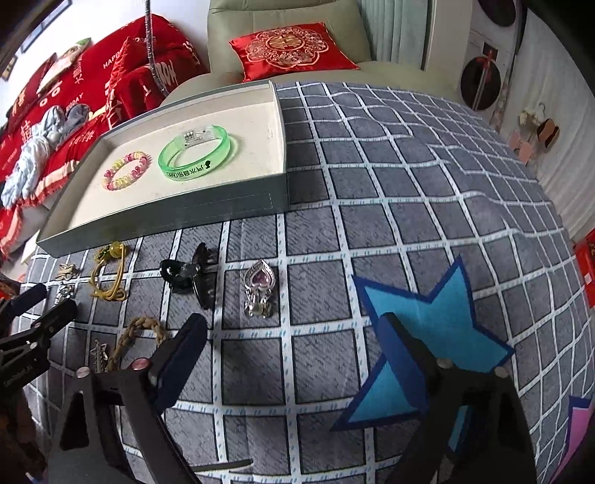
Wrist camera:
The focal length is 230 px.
Measure the straight-line distance from the surface at (177,159) to the surface at (324,208). Reply in plain English. -> Around 162 millimeters, point to point.
What's the range from the camera to the surface at (406,241)? Reply in plain English. -> It's roughly 142 millimeters from the lens.
Could you check which is nearer to the camera, the surface at (177,159) or the surface at (290,428)? Reply in plain English. -> The surface at (290,428) is the nearer one.
Say how much deeper the surface at (324,208) sits than the surface at (369,257). Reply in plain English. -> It's 21 millimeters deeper.
